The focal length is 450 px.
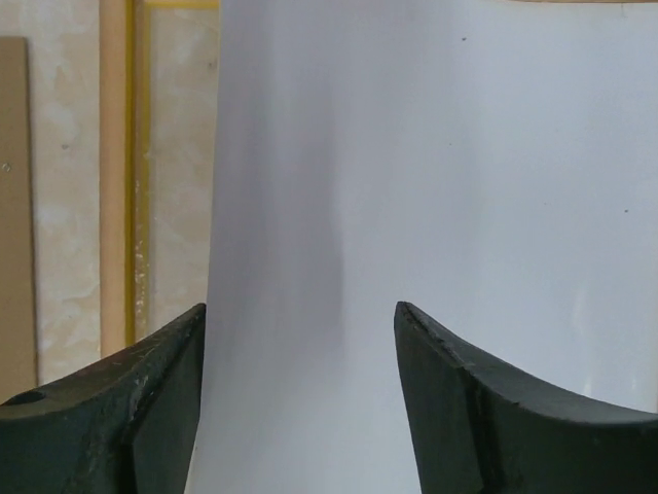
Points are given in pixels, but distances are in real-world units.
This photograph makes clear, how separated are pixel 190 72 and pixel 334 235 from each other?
0.125 metres

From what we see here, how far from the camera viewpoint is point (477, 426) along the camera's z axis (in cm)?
8.0

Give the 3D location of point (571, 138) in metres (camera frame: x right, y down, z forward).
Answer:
(0.137, -0.061, 0.254)

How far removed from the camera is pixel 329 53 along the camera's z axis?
252mm

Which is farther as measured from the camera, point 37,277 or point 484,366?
point 37,277

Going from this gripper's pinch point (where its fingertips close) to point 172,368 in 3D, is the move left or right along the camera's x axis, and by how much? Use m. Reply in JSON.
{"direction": "left", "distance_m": 0.029}

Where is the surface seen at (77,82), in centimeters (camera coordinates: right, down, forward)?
(-14.7, -9.6, 25.4)

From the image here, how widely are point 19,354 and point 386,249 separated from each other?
0.233 m

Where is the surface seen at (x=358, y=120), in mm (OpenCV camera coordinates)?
(17, -72, 255)

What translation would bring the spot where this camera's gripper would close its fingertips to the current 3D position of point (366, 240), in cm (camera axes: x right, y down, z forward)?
(3.0, -2.5, 11.1)

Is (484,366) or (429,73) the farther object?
(429,73)

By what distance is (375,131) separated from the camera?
0.255 meters

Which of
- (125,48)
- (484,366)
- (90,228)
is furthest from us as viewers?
(90,228)

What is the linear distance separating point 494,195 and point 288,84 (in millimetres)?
134

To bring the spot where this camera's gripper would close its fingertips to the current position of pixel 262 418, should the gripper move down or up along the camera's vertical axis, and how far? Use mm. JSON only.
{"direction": "down", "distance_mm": 82}

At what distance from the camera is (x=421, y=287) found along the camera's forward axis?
10.30 inches

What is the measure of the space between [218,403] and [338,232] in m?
0.127

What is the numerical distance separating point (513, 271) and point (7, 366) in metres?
0.312

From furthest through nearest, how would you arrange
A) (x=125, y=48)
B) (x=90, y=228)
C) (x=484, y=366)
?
1. (x=90, y=228)
2. (x=125, y=48)
3. (x=484, y=366)

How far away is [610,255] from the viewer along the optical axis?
0.847 ft

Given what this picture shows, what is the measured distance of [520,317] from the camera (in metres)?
0.262

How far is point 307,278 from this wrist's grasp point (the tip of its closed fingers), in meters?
0.113

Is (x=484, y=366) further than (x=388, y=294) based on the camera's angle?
No

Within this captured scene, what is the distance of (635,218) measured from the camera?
256 millimetres

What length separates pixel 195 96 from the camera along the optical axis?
10.02 inches

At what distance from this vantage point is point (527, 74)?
25.2cm

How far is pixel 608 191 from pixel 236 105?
218mm
